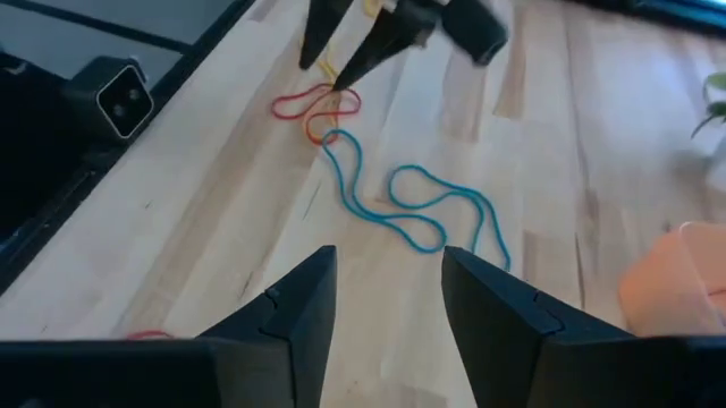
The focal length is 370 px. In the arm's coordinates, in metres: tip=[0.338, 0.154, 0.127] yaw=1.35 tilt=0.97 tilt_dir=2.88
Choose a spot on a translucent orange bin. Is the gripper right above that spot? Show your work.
Translucent orange bin: pixel (674, 282)
Spot straight below the gripper: (364, 363)
Gap right in the image ≈ 0.186 m
Gap up in the image ≈ 0.040 m
Image right, in the arm's axes = (cos(yaw), sin(yaw)) = (cos(1.35), sin(1.35)) = (0.219, 0.976)
Image up, in the arm's axes = (-sin(yaw), cos(yaw)) = (-0.976, 0.219)
Move = gap right · image right + gap up · image up = 0.186 · (0.219, 0.976) + 0.040 · (-0.976, 0.219) = (0.002, 0.190) m
Target = tip + move = (0.338, 0.154) + (0.002, 0.190) = (0.340, 0.344) m
Length of the move = √(0.002² + 0.190²) = 0.190 m
Lined up (within 0.02 m)? 0.190 ≥ 0.02, so no
